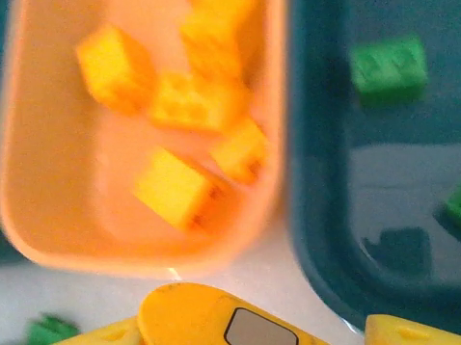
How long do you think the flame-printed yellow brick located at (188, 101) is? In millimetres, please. 57
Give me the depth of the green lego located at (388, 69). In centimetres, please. 17.5
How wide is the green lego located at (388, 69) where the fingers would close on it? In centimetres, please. 3.3
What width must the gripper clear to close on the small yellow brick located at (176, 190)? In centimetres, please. 4.1
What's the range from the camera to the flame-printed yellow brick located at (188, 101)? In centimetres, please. 22.2
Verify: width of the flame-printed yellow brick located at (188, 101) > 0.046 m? No.
